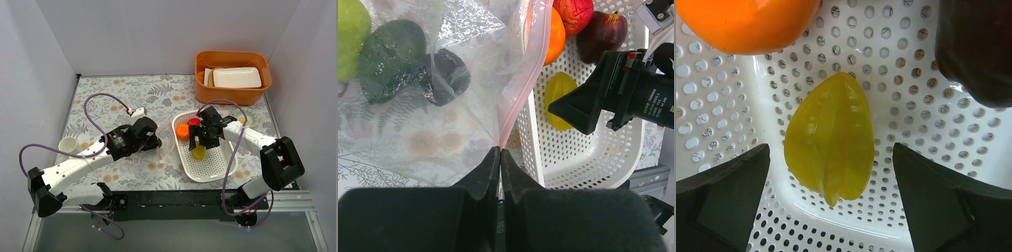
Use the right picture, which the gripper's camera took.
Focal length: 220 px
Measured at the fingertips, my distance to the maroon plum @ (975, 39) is 101 mm.
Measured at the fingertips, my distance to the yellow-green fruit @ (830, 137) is 28 mm.
